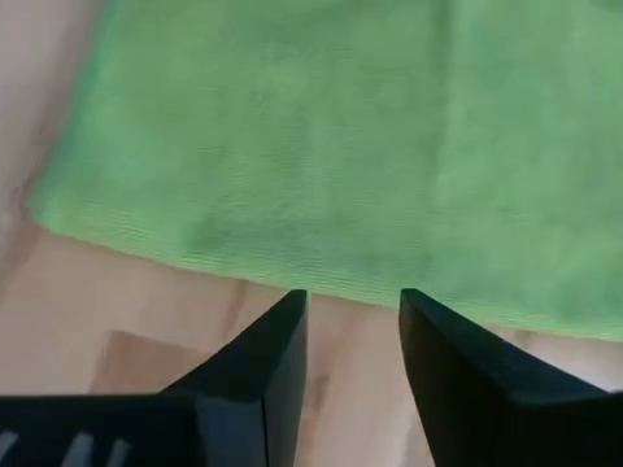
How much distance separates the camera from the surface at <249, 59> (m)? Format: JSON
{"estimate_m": 0.159}
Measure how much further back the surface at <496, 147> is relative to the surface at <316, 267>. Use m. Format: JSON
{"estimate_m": 0.027}
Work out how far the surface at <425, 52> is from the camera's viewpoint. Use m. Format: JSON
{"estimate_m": 0.182}
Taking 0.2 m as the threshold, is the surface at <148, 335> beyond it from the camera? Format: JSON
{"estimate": false}
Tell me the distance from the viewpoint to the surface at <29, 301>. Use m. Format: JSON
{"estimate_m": 0.136}
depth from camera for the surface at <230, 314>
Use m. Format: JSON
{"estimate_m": 0.154}
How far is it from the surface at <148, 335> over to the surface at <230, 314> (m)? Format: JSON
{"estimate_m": 0.029}
